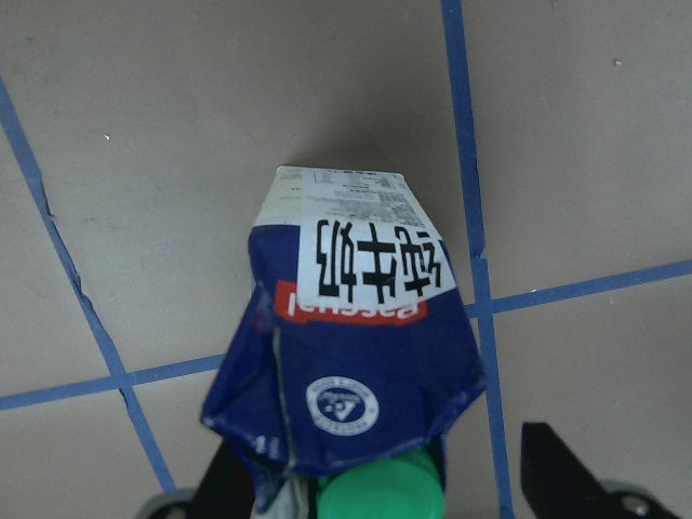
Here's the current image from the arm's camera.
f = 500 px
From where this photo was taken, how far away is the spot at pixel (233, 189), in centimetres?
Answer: Approximately 28.5 cm.
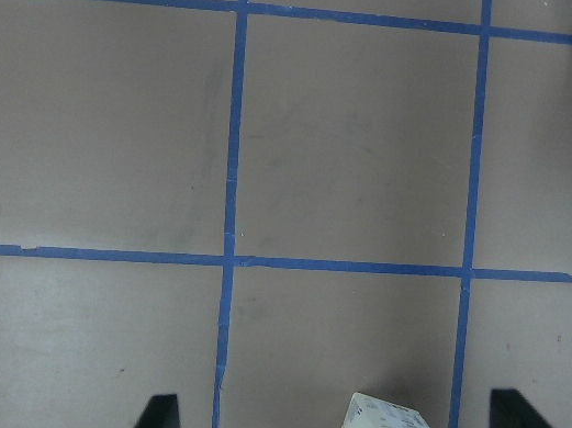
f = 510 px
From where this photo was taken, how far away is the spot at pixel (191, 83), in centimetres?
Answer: Approximately 47.9 cm.
